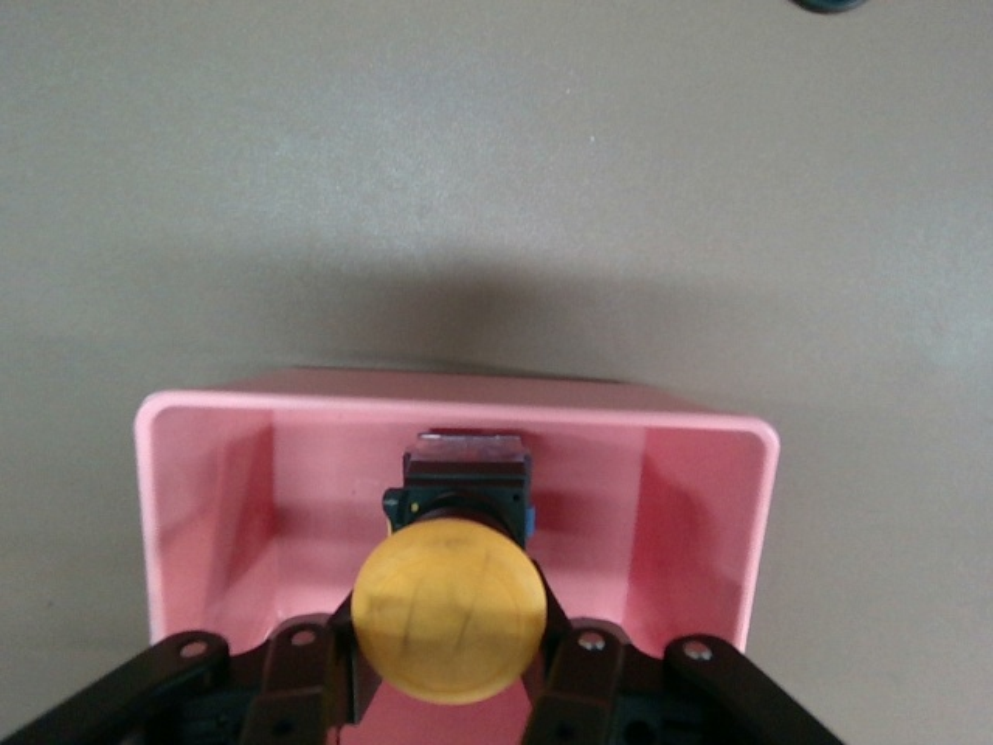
What width must the gripper clear to close on the yellow cap at pixel (x=450, y=593)?
[a] 3.9 centimeters
[b] 2.5 centimeters
[c] 1.6 centimeters
[d] 6.1 centimeters
a

